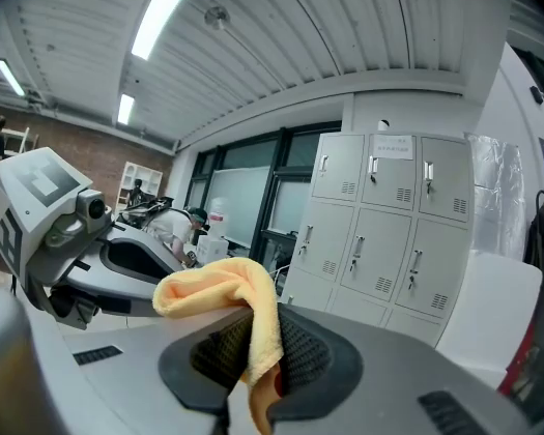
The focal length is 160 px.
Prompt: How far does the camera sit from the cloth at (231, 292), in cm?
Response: 9.9 centimeters.

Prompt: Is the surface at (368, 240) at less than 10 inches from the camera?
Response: Nope.

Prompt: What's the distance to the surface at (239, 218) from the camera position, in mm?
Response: 2553 millimeters.

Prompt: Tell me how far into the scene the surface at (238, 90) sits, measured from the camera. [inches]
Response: 76.0 inches.

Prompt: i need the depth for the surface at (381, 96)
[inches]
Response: 46.1 inches.

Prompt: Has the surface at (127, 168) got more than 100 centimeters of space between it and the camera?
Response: Yep.

